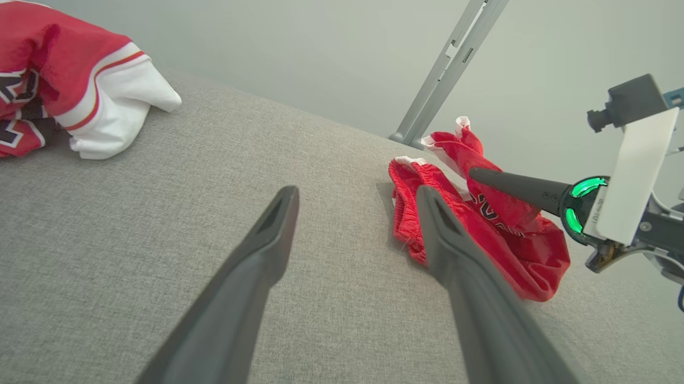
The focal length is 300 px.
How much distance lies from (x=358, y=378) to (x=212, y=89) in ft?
1.177

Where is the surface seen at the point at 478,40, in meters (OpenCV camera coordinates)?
(0.314, -0.348, 0.653)

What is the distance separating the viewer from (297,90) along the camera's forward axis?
708 millimetres

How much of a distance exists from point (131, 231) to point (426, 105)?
0.709 metres

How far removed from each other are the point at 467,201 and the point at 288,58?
0.537 m

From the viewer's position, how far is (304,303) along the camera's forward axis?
209 mm

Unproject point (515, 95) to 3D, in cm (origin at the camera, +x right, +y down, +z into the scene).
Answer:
(44.9, -25.0, 73.9)

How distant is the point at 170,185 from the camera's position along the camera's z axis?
0.237m

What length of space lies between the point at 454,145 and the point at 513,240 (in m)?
0.109

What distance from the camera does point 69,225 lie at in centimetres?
18.9

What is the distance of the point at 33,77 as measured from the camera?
182 mm

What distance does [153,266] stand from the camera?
19.1 cm

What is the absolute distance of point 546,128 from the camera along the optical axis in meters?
0.803

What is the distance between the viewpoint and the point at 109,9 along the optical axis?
0.572 meters

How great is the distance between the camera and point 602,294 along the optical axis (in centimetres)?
35.6

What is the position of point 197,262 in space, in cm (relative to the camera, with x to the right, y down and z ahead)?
(-9.8, 4.8, 20.3)

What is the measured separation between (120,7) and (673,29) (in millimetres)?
1244

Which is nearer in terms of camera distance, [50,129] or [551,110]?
[50,129]

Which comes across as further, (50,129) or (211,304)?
(50,129)

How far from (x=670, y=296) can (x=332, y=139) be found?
59.2 cm

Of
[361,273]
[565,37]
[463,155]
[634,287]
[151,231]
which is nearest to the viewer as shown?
[151,231]

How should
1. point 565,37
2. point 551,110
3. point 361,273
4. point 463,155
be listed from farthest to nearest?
point 551,110
point 565,37
point 463,155
point 361,273

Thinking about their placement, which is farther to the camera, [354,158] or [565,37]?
[565,37]
